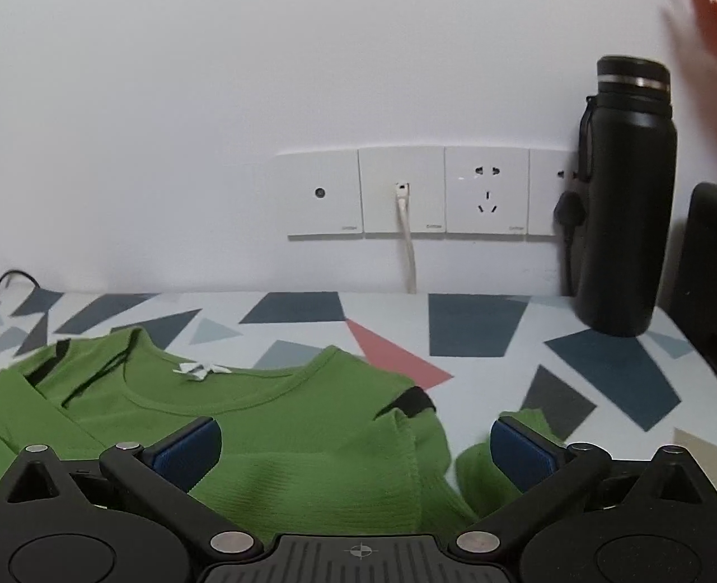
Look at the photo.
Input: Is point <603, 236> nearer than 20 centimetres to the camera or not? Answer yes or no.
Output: no
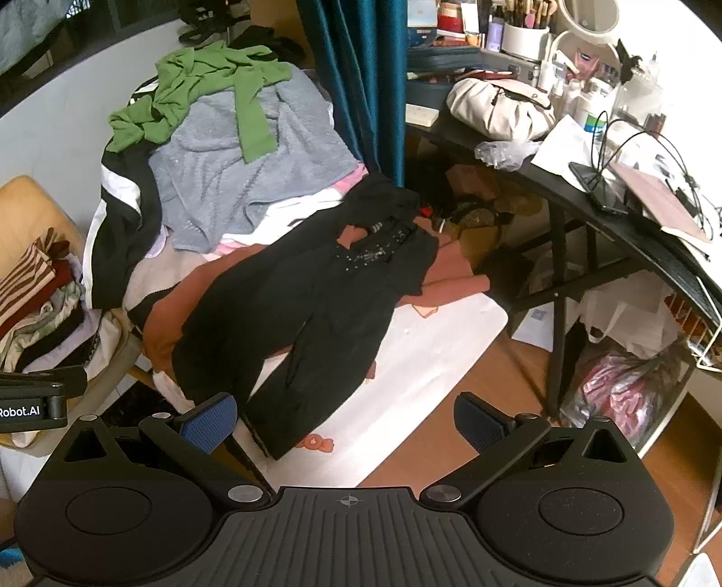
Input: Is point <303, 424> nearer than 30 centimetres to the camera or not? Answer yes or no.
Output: no
